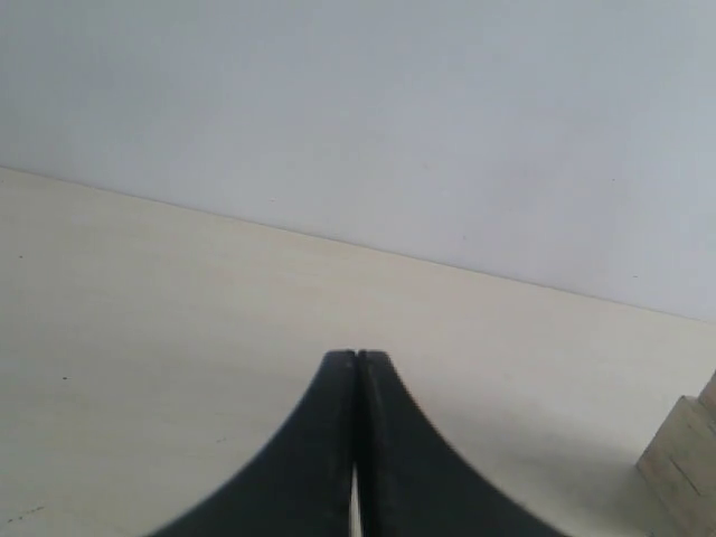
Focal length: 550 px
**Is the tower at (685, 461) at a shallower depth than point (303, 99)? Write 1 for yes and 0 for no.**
1

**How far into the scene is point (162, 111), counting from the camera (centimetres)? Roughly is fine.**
That's 64 cm.

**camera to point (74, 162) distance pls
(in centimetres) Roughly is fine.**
The depth is 67 cm.

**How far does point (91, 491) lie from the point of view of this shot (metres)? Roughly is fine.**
0.33 m.

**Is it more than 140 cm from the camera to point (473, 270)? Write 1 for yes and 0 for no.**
0

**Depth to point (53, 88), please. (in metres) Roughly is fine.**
It's roughly 0.62 m from the lens.

